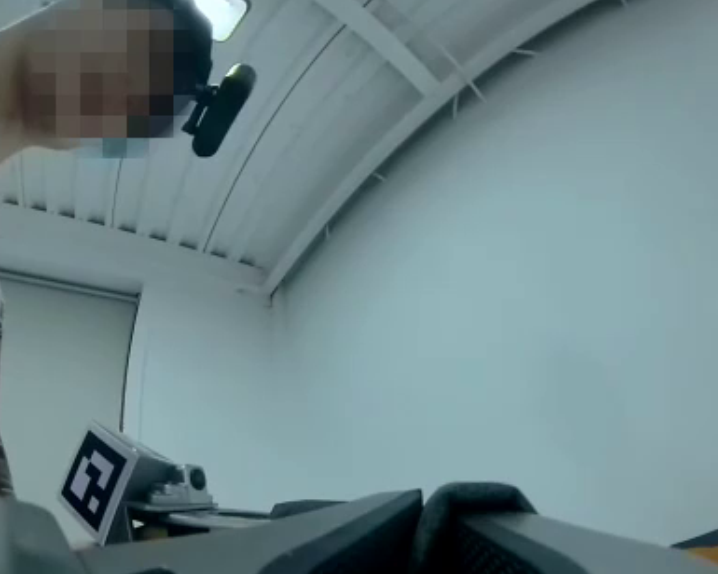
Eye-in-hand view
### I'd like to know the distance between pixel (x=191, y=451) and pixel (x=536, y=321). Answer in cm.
~208.2 cm

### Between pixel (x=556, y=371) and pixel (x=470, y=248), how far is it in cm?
Approximately 62.7 cm.

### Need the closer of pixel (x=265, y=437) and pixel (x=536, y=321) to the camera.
I'd say pixel (x=536, y=321).

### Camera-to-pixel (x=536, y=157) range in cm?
Maybe 102.7 cm.

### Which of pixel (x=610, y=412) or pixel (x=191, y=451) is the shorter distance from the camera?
Pixel (x=610, y=412) is nearer.

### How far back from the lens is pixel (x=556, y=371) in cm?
Around 71.7 cm.

